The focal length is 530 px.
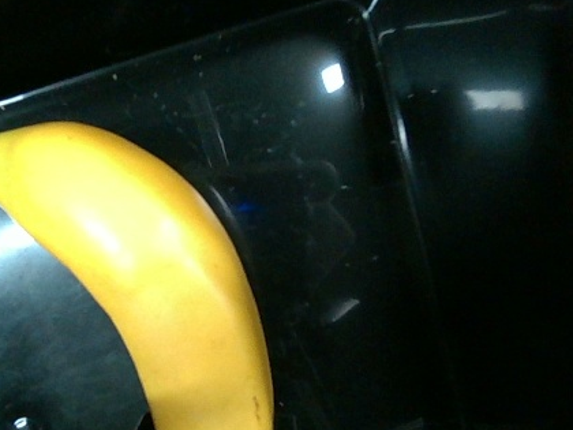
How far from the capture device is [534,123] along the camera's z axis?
0.103 m

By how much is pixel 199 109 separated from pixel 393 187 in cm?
6.6

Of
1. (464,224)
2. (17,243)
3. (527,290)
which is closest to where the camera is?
(527,290)

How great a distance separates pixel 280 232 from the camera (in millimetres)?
171

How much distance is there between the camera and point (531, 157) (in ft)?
0.349

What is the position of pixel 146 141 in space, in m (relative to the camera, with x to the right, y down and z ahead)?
(-0.045, -0.023, 0.168)

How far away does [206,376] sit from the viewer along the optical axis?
125 mm

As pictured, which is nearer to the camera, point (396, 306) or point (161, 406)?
point (161, 406)

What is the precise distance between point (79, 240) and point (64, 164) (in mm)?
19

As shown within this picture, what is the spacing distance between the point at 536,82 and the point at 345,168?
7.7 cm

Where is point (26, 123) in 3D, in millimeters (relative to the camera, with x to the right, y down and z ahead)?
(-83, -29, 166)

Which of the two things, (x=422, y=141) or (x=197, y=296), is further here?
(x=422, y=141)

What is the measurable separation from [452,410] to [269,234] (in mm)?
86

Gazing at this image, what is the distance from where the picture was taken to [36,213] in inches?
5.04

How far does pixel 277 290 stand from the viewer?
17.2 cm

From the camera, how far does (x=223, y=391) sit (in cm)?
12.6

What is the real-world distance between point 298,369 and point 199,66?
0.103 metres

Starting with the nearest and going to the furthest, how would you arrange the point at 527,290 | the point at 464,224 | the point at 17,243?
the point at 527,290, the point at 464,224, the point at 17,243

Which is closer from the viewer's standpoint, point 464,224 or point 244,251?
point 464,224

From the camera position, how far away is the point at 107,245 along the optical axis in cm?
12.2

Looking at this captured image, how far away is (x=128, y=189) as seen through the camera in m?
0.125

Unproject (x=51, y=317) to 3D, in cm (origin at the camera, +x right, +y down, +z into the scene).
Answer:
(-7.9, 3.4, 17.0)

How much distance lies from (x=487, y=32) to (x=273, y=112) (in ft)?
0.241
